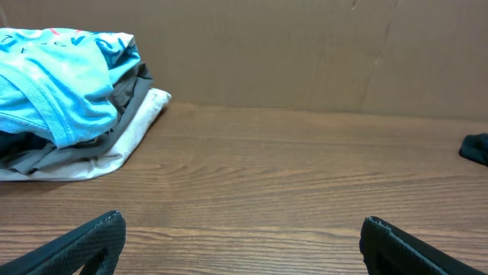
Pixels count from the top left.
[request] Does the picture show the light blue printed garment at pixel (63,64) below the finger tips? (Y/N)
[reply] N.
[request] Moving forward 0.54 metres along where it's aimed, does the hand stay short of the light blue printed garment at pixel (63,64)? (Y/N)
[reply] N.
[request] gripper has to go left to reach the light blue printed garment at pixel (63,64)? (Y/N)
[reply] Y.
